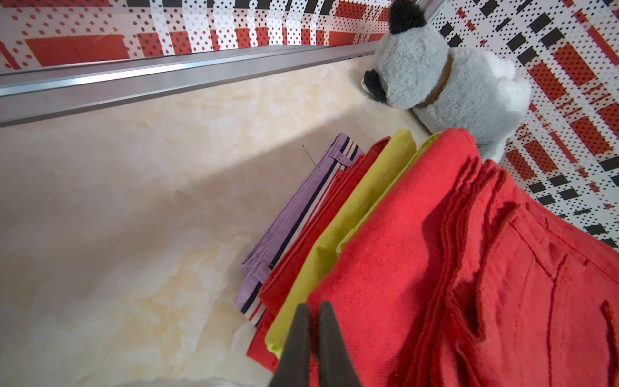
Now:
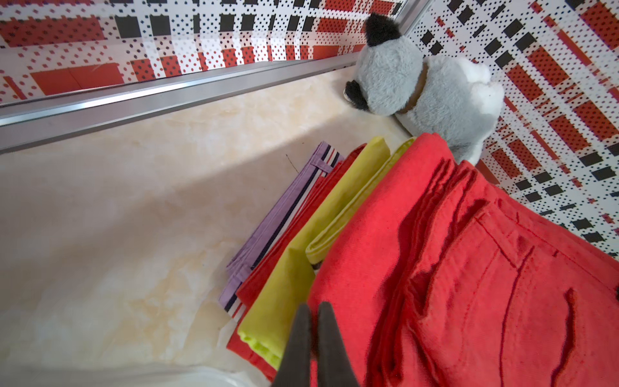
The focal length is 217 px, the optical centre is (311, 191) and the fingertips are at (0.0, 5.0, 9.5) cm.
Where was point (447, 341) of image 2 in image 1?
[506, 368]
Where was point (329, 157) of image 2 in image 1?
[349, 150]
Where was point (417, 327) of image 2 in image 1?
[472, 352]
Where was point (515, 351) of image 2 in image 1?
[563, 373]
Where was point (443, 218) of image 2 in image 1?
[476, 220]
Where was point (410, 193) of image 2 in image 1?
[435, 192]
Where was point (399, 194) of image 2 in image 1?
[422, 193]
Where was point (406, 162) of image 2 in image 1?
[429, 159]
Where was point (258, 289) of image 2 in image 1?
[284, 292]
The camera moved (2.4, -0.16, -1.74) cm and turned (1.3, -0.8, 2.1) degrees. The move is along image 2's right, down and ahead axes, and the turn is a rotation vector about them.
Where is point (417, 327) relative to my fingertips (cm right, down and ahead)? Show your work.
Same point in image 1: (472, 352)
Lens distortion: small
Corrected for the turn = (472, 352) rotated by (-1.3, 0.8, -2.1) degrees = (486, 355)
Shift in x = 486 − 417 = 69 px
Pixels from centre = 486 − 311 = 175 px
Depth = (focal length × move right − pixels from centre × move ahead) / shift = (217 × 2.4 − 175 × (-1.74)) / 69 = (520.8 − (-304.5)) / 69 = 825.3 / 69 = 12.0 cm
Right of the camera ≈ 5.9 cm
Down from the camera ≈ 7.1 cm
From the fingertips = (right, down, depth) − fingertips = (5.9, 7.1, 12.0) − (0.0, 5.0, 9.5) = (5.9, 2.1, 2.5) cm
Between the fingers? no
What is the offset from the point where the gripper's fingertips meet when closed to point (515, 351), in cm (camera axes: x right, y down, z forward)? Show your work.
Same point in image 1: (563, 373)
Lens distortion: small
Corrected for the turn = (563, 373) rotated by (-1.3, 0.8, -2.1) degrees = (582, 375)
Shift in x = 582 − 515 = 67 px
Pixels from centre = 582 − 311 = 271 px
Depth = (focal length × move right − pixels from centre × move ahead) / shift = (217 × 2.4 − 271 × (-1.74)) / 67 = (520.8 − (-471.54)) / 67 = 992.34 / 67 = 14.8 cm
Right of the camera ≈ 14.0 cm
Down from the camera ≈ 10.3 cm
From the fingertips = (right, down, depth) − fingertips = (14.0, 10.3, 14.8) − (0.0, 5.0, 9.5) = (14.0, 5.3, 5.3) cm
Between the fingers? no
